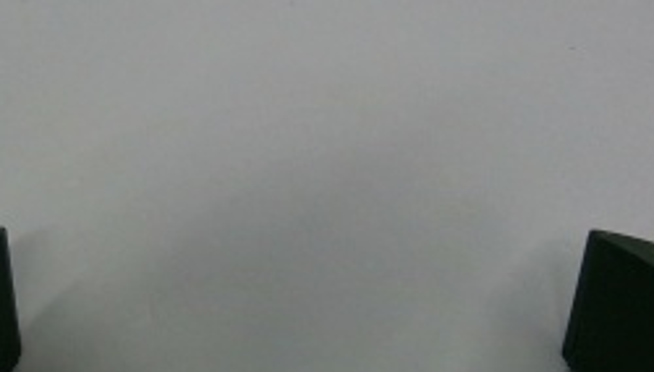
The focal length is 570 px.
- distance to the surface at (404, 22) minus distance to the surface at (406, 258) (cm): 3.0
- the surface at (234, 108) distance to camera (cm): 11.9
- the surface at (17, 349) camera depth (cm): 8.7
- range to the surface at (474, 168) (cm): 11.9
